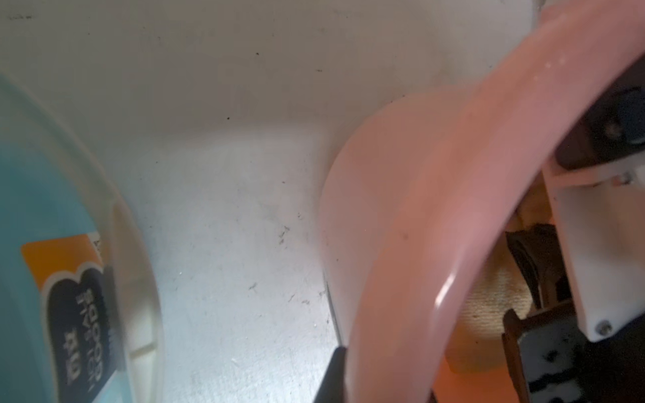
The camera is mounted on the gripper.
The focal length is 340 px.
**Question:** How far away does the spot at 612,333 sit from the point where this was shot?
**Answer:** 11.8 cm.

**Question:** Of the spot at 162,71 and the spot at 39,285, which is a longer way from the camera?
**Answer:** The spot at 162,71.

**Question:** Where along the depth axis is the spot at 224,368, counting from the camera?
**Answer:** 25.3 cm.

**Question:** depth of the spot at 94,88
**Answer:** 23.3 cm.

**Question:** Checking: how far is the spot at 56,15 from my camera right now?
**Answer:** 22.9 cm.

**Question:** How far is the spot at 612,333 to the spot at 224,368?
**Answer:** 23.1 cm.

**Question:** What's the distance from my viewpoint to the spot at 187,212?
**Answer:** 24.5 cm.

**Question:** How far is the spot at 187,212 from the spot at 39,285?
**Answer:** 13.7 cm.

